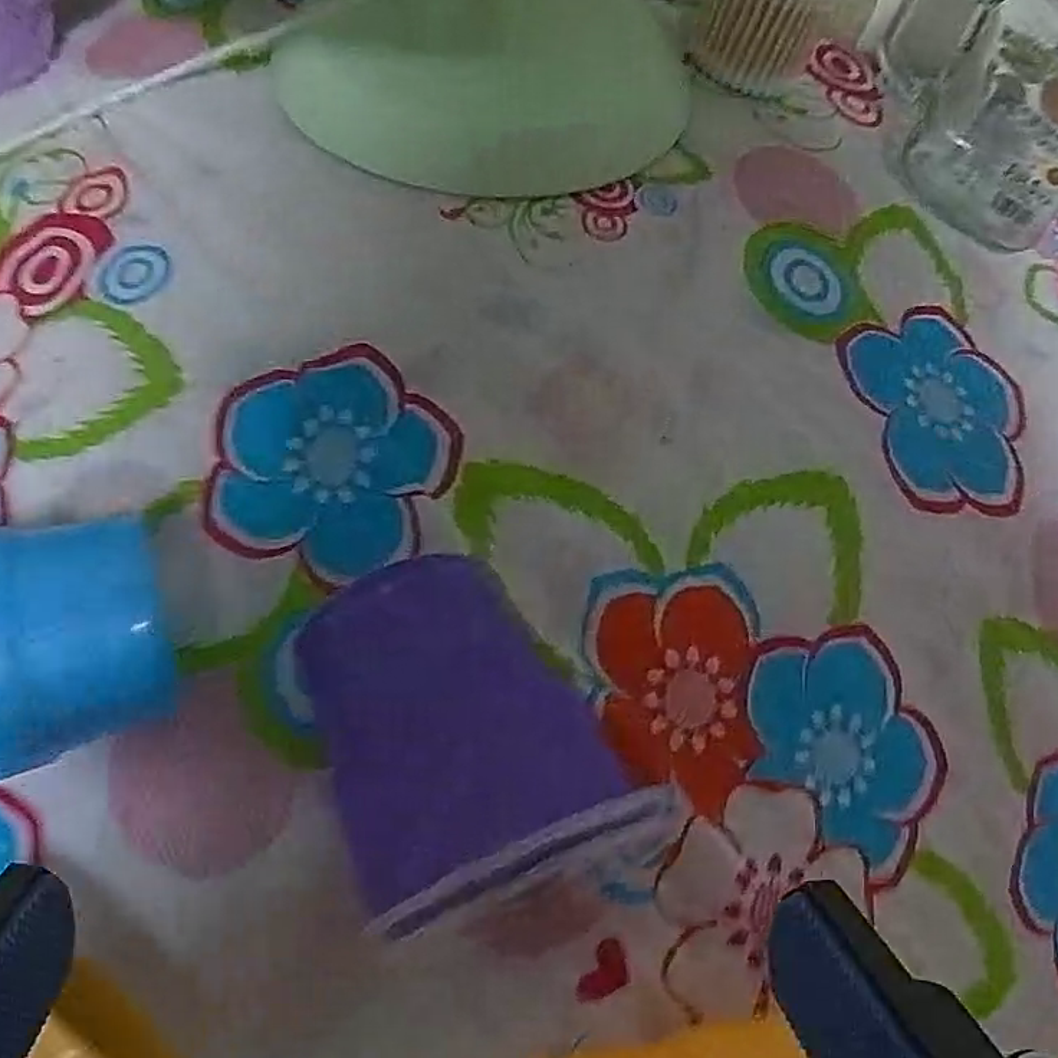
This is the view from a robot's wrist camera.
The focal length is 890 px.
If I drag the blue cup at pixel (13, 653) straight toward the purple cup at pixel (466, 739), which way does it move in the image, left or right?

right

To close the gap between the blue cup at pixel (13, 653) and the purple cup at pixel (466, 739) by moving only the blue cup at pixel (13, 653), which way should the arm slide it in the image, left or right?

right

